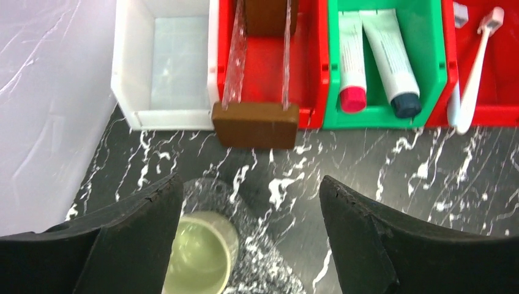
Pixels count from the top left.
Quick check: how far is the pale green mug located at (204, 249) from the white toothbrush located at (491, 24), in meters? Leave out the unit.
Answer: 0.459
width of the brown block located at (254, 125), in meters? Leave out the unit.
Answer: 0.075
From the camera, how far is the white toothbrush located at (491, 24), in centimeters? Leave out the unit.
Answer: 32.7
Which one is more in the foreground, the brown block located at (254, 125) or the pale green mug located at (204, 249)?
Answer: brown block
